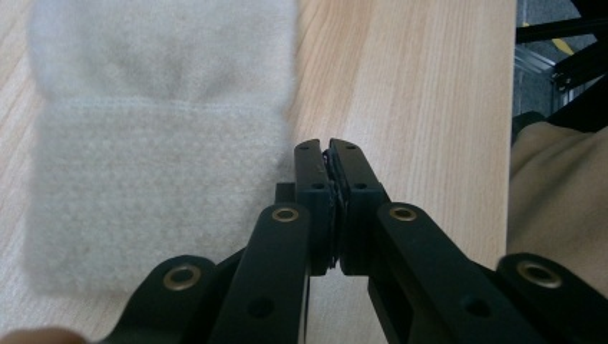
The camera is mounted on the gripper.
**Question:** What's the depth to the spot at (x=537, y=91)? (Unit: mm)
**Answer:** Somewhere near 1039 mm.

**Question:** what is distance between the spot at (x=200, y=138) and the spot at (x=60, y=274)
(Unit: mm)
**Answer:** That's roughly 55 mm.

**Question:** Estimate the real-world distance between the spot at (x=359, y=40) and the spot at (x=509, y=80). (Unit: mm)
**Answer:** About 82 mm.

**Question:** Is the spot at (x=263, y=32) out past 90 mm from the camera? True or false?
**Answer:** True.

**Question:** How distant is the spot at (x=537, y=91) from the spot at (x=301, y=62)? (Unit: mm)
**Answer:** I'd say 1229 mm.

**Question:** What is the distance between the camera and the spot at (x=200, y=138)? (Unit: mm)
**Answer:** I'd say 103 mm.

